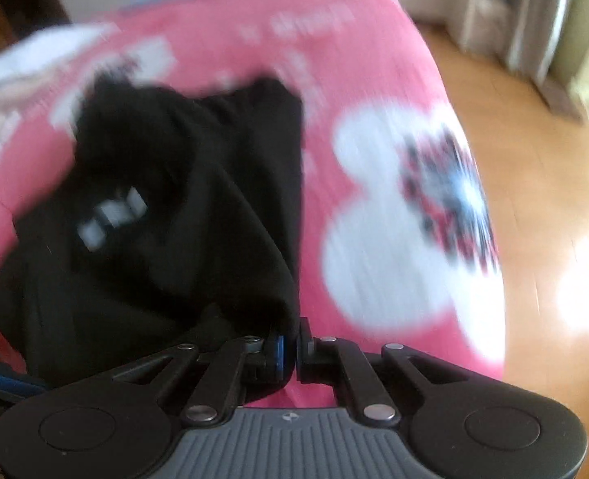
How much further away from here is the spot at pixel (x=188, y=10) than the spot at pixel (x=441, y=150)? 29.9 centimetres
Please tell me whether the spot at pixel (x=546, y=232) or the pink bedcover at (x=375, y=54) is farther from the camera. The spot at pixel (x=546, y=232)
